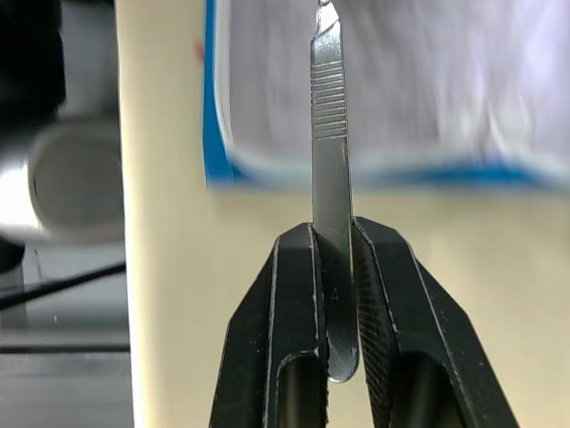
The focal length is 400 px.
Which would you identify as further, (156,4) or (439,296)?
(156,4)

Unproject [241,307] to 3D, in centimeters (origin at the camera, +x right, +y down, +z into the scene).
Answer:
(-0.7, 1.6, 6.9)

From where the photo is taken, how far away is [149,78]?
131 millimetres

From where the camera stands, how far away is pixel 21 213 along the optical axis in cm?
23.7

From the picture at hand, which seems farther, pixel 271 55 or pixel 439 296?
pixel 271 55

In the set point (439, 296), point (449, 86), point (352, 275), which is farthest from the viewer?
point (449, 86)

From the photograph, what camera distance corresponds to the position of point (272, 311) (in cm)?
6.5

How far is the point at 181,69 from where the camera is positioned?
5.11 inches

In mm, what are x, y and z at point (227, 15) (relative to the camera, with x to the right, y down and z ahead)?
(-18, -63, 124)

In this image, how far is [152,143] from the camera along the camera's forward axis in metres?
0.133

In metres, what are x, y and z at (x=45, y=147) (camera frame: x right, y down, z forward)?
(-0.143, -0.039, 0.236)

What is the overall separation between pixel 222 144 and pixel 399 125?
0.185ft

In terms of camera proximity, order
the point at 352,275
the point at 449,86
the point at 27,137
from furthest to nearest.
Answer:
1. the point at 27,137
2. the point at 449,86
3. the point at 352,275

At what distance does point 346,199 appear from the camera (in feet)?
0.319

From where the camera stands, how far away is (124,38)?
0.426 feet

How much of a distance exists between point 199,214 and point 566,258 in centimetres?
12.1

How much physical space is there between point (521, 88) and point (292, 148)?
0.073 metres

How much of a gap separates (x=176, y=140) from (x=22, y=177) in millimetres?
151

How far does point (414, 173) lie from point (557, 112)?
0.156 ft

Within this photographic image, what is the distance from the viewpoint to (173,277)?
0.138 m

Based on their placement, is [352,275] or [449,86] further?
[449,86]

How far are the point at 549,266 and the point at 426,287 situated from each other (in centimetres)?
8.5

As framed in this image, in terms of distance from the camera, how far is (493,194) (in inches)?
4.86
